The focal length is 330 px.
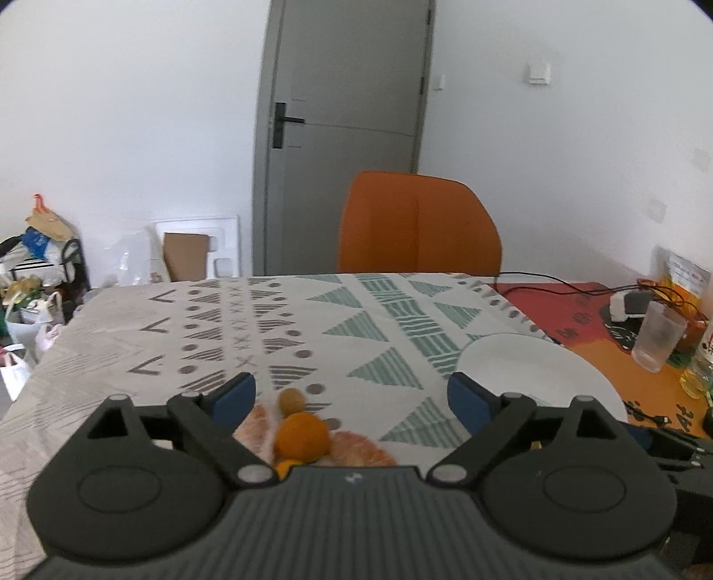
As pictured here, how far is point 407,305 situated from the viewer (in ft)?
1.613

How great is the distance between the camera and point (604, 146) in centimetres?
68.8

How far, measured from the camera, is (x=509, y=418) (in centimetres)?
8.1

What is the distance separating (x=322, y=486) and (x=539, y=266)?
117.3cm

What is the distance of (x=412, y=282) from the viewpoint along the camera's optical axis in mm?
574

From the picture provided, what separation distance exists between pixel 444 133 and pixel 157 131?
1438 millimetres

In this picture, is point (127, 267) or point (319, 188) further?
point (319, 188)

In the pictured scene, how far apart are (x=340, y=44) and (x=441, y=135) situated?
0.717 meters

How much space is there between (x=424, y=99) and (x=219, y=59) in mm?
1105

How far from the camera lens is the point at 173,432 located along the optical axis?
3.23 inches

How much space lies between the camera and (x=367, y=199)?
0.778 metres

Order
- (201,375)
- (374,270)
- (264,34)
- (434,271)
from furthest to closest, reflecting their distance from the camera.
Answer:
(264,34) → (434,271) → (374,270) → (201,375)

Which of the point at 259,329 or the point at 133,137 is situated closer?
the point at 259,329

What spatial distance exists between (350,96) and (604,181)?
4.168 feet

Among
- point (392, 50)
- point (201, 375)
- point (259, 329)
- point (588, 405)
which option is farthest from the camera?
point (392, 50)

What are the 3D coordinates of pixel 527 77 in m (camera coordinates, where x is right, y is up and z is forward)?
(0.644, 0.818, 0.902)

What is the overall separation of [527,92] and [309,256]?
1.361 m

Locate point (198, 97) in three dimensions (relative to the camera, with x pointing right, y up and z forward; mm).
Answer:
(-757, 973, 1264)

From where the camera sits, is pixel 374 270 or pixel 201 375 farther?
pixel 374 270

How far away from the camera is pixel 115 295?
43.3 centimetres

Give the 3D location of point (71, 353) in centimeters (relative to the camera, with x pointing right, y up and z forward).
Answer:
(-35.0, -6.8, 29.5)

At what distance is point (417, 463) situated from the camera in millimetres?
250

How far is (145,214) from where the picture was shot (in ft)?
4.686
